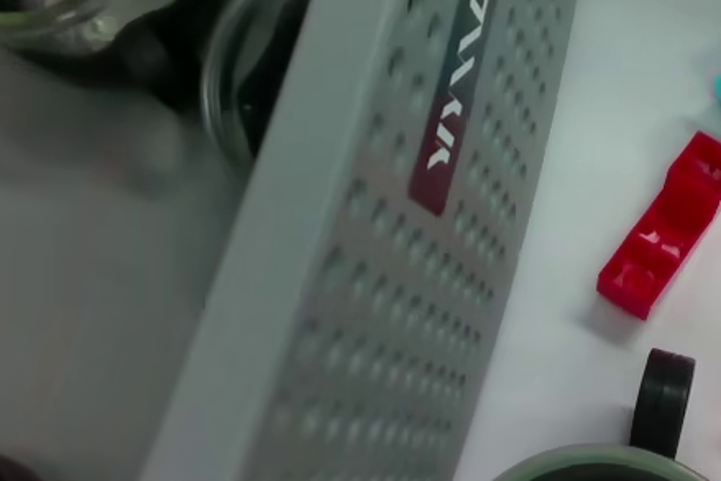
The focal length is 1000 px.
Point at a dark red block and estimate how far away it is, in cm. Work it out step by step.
Pixel: (708, 168)
Edges: (648, 209), (696, 241)
Apparent size = sqrt((696 - 648)^2 + (241 - 209)^2) = 58 px
Actual size ≈ 1.5 cm
Depth = focal length * actual size / apparent size = 1000 * 1.5 / 58 = 25.9 cm
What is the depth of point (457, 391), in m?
0.224
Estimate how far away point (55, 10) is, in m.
0.251
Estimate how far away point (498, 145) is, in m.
0.208
